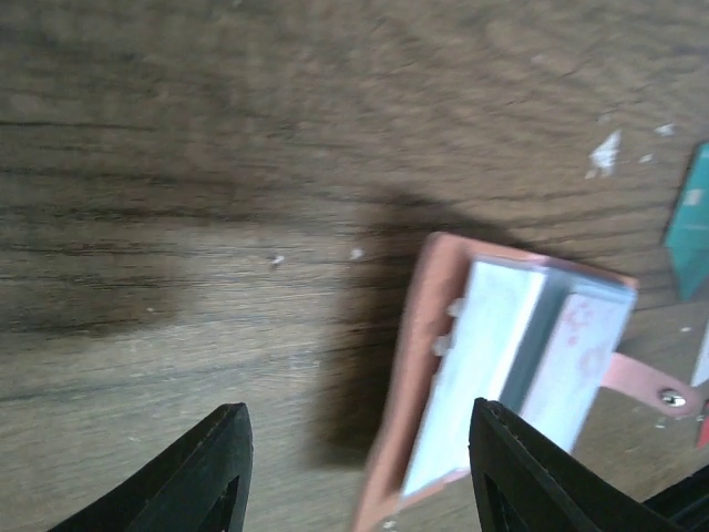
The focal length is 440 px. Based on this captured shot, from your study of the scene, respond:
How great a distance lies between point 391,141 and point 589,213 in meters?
0.110

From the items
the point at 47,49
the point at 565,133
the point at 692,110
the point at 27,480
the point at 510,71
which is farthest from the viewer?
the point at 692,110

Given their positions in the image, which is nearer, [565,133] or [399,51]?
[399,51]

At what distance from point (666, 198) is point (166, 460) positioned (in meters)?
0.247

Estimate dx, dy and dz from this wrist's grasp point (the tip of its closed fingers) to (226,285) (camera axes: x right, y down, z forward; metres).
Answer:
(-0.037, -0.030, 0.024)

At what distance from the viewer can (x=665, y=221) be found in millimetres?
223

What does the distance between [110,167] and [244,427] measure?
0.065 meters

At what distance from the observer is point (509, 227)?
16.7 cm

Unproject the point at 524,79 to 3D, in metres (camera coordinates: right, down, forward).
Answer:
(0.057, -0.065, 0.148)

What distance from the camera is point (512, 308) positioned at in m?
0.155

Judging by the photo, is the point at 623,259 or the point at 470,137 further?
the point at 623,259

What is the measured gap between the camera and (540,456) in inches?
2.61

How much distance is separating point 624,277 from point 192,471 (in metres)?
0.221

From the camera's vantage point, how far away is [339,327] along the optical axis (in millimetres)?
143

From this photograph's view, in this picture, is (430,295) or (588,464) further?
(588,464)

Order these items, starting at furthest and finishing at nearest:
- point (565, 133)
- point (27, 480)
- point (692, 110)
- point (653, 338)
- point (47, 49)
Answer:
point (653, 338), point (692, 110), point (565, 133), point (27, 480), point (47, 49)

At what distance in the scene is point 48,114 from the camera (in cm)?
8.9

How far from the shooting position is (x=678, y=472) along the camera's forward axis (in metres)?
0.364

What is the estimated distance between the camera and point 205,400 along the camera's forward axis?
12.7cm

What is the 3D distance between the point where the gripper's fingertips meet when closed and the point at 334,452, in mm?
73

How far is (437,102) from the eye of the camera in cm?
13.4

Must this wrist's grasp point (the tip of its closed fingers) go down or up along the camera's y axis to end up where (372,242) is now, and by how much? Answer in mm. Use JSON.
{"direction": "up", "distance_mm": 43}

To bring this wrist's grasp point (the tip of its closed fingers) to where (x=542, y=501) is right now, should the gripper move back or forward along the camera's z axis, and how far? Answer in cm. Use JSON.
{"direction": "back", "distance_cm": 3.3}

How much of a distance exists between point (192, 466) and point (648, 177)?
0.226 m

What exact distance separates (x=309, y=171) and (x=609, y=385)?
22.0 cm

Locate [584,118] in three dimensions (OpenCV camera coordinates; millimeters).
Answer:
(88, -60, 169)

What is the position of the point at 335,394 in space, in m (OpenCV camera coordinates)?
(-0.008, 0.043, 0.151)
